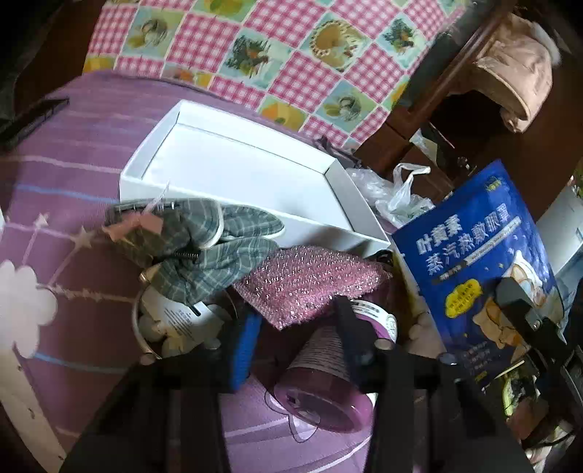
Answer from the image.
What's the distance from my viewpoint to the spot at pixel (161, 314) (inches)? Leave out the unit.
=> 3.9
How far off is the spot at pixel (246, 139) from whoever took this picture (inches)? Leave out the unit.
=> 11.8
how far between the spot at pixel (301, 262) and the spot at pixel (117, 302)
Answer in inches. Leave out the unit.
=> 4.8
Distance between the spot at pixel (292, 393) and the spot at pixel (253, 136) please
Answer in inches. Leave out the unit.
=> 12.5
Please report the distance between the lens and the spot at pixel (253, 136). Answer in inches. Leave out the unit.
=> 11.8
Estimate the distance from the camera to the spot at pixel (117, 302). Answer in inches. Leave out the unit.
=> 3.9
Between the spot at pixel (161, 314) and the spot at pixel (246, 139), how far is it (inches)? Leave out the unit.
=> 11.0
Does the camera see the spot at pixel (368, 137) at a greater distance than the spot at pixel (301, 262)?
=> Yes.
